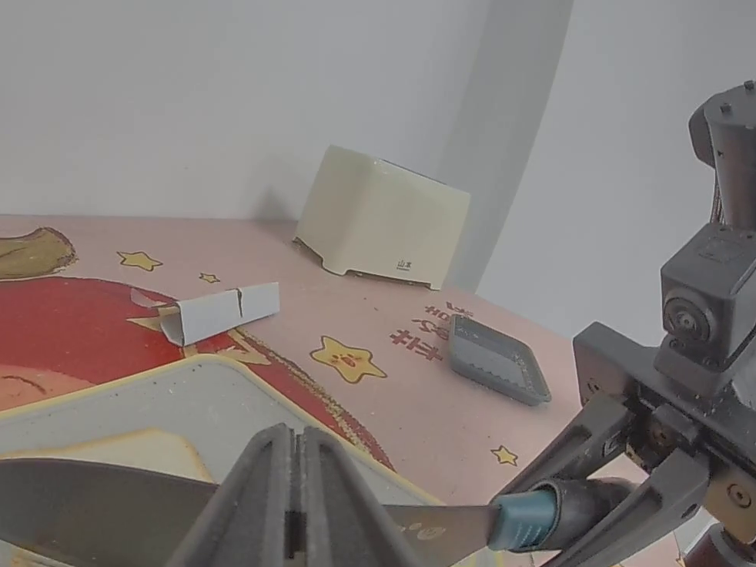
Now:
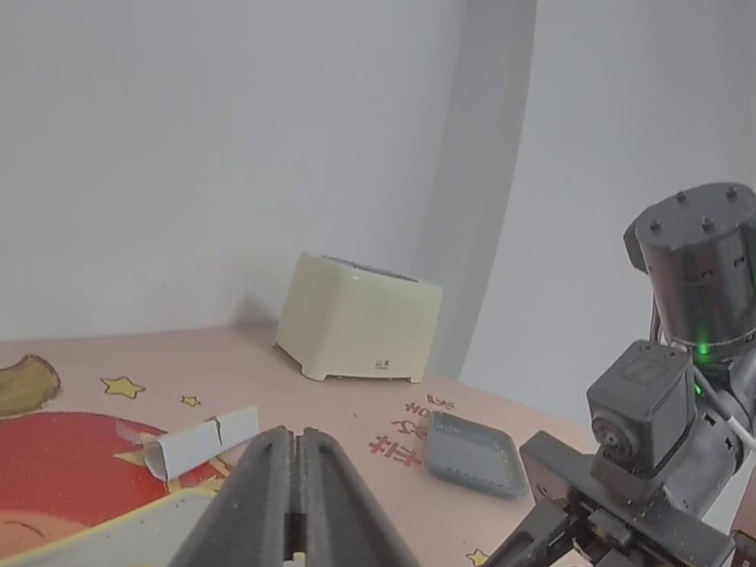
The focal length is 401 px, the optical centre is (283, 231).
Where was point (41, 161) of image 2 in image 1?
[62, 23]
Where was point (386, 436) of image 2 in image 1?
[407, 331]
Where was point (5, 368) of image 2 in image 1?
[17, 237]
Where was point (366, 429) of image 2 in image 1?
[387, 323]
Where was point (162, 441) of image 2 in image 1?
[180, 306]
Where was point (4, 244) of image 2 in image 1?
[20, 110]
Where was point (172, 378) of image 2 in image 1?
[191, 257]
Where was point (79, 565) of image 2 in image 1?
[82, 423]
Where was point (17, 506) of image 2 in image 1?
[18, 361]
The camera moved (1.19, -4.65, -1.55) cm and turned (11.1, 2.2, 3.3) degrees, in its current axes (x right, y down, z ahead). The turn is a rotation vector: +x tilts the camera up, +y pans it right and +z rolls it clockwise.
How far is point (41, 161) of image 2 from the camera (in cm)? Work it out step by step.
Same point in image 1: (62, 23)
Lens distortion: too large to triangulate
Depth by eye ≈ 35.0 cm
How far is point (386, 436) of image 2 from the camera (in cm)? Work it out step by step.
Same point in image 1: (407, 331)
Lens distortion: too large to triangulate
Depth by eye ≈ 39.1 cm
